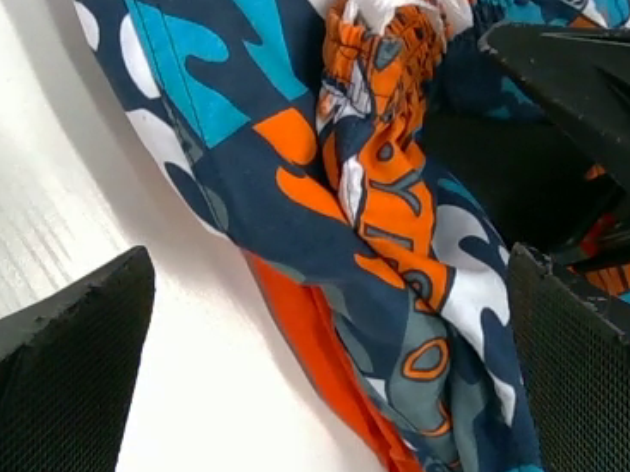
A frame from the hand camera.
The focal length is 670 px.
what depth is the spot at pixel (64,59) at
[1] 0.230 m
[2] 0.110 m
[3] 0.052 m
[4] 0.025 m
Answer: [1]
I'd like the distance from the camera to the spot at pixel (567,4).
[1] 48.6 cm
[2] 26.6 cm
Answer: [2]
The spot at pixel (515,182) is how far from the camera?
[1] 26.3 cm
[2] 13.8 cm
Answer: [1]
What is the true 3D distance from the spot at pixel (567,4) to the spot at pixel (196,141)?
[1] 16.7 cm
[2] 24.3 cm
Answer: [1]
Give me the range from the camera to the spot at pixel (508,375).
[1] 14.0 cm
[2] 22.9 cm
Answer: [2]
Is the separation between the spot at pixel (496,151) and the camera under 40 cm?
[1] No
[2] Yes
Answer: [2]
